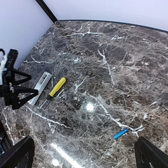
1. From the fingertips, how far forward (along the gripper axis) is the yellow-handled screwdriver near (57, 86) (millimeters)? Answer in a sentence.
Measured along the approach axis, the fingertips are short of the yellow-handled screwdriver near (57, 86) by 322 mm.
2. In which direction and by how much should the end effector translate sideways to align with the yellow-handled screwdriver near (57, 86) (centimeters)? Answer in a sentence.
Measured sideways from the fingers, the position of the yellow-handled screwdriver near (57, 86) is 10.1 cm to the left.
